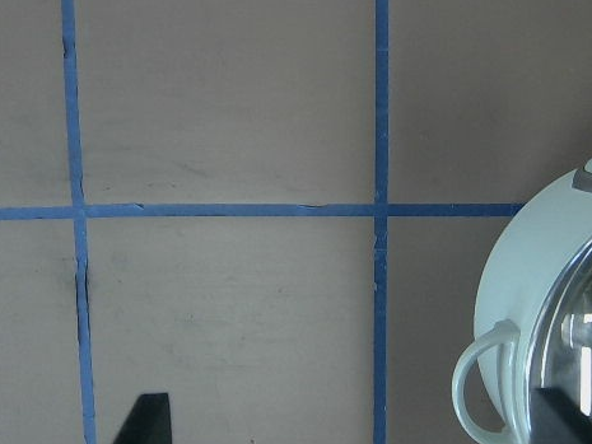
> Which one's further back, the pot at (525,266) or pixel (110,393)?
pixel (110,393)
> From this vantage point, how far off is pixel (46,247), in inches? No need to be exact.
about 19 in
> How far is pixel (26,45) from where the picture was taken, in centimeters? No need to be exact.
about 45 cm
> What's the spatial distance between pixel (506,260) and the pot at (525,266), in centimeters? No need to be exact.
about 3 cm
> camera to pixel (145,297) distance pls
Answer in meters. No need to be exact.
about 0.48 m
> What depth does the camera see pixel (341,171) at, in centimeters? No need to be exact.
about 45 cm
